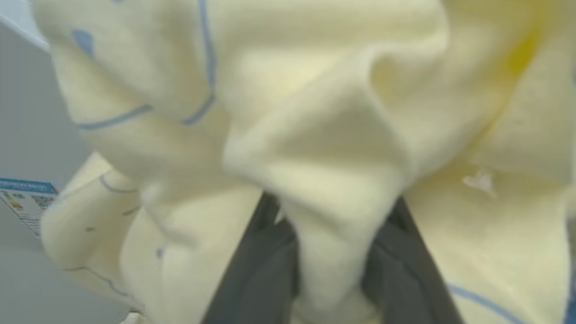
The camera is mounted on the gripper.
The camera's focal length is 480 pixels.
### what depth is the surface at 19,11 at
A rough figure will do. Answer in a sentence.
In this image, the depth of the surface at 19,11 is roughly 30 centimeters.

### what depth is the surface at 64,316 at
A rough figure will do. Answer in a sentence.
In this image, the depth of the surface at 64,316 is roughly 50 centimeters.

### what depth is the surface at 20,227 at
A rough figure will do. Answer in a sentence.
In this image, the depth of the surface at 20,227 is roughly 56 centimeters.

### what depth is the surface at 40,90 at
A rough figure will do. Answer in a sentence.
In this image, the depth of the surface at 40,90 is roughly 35 centimeters.

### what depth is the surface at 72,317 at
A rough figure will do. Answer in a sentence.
In this image, the depth of the surface at 72,317 is roughly 50 centimeters.

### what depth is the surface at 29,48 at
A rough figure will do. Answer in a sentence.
In this image, the depth of the surface at 29,48 is roughly 32 centimeters.

